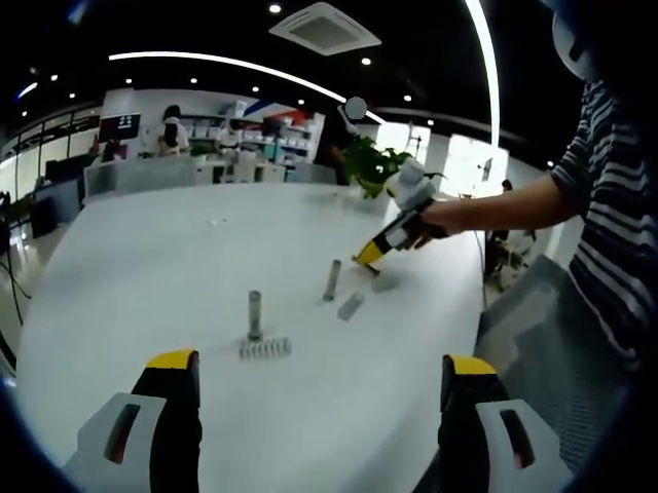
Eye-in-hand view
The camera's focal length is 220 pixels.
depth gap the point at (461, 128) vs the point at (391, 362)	3211 mm
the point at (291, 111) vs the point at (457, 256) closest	the point at (457, 256)
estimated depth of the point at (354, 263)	423 mm
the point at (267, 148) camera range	4004 mm
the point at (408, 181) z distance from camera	310 mm
